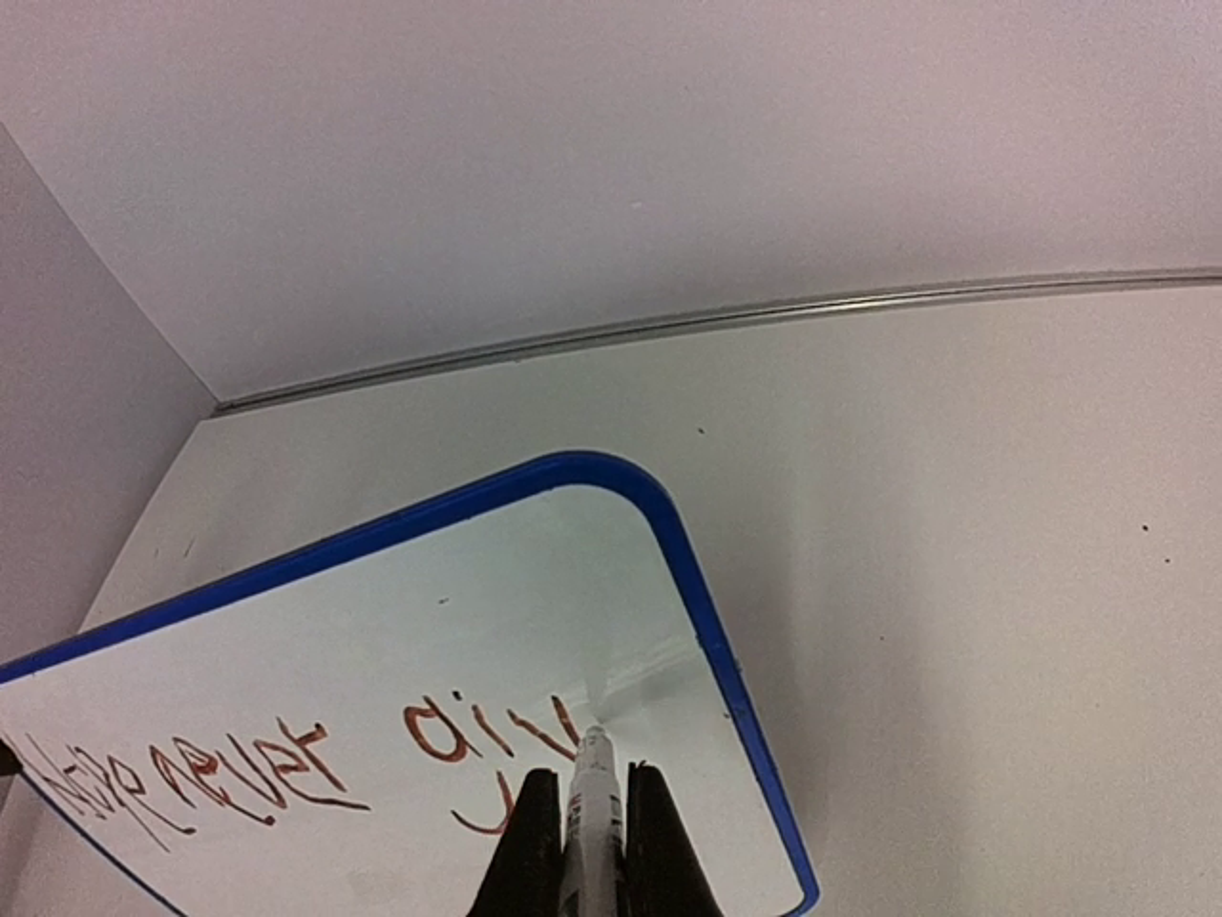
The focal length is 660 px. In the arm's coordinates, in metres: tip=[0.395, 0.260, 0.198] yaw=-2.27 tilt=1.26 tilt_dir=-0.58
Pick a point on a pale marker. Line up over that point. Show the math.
Pale marker: at (592, 789)
Going straight down, the gripper lands at: (612, 789)
Gap right in the picture: about 0.001 m
Gap up in the picture: about -0.003 m
Picture right, in the arm's axes = (cos(yaw), sin(yaw)) = (cos(-2.27), sin(-2.27)) = (-0.644, -0.765)
Picture up, in the arm's axes = (-sin(yaw), cos(yaw)) = (0.765, -0.644)
Move = gap right * picture right + gap up * picture up = 0.001 * (-0.644, -0.765) + (-0.003) * (0.765, -0.644) = (-0.003, 0.001) m
New position = tip + move = (0.395, 0.260) + (-0.003, 0.001) = (0.392, 0.261) m
Length of the move = sqrt((-0.003)^2 + 0.001^2) = 0.003 m
Lined up already (within 0.02 m)? 0.003 < 0.02, so yes
